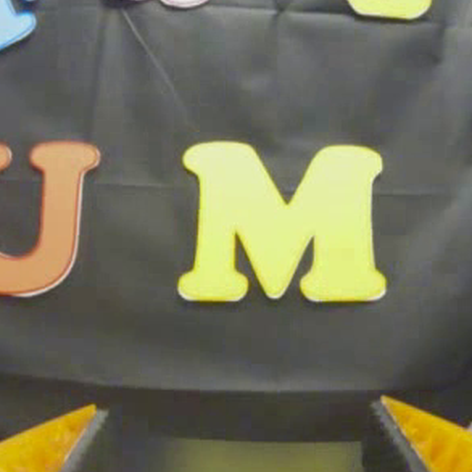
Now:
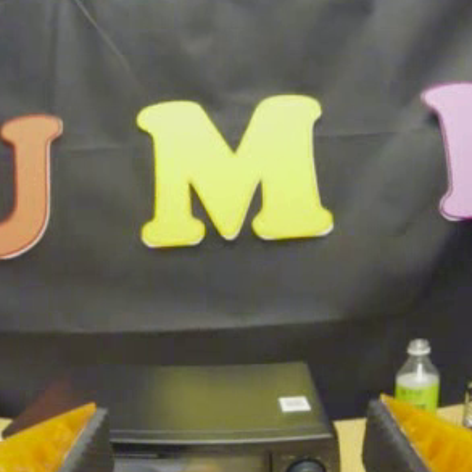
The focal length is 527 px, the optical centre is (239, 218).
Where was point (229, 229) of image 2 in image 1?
[274, 287]
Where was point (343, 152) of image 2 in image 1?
[402, 212]
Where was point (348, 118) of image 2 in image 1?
[409, 175]
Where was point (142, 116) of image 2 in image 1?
[189, 155]
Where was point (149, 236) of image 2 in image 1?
[185, 287]
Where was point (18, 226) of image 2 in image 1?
[40, 262]
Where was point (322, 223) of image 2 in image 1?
[375, 287]
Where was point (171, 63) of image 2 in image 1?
[225, 99]
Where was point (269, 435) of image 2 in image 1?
out of view
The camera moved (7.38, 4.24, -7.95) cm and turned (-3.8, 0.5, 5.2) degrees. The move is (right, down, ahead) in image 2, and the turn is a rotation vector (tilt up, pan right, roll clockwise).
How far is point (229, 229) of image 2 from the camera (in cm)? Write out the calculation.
Match in image 1: (274, 287)
Lens distortion: too large to triangulate
Depth ≈ 91.7 cm
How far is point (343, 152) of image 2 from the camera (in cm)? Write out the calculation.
Match in image 1: (402, 212)
Lens distortion: too large to triangulate
Depth ≈ 94.4 cm
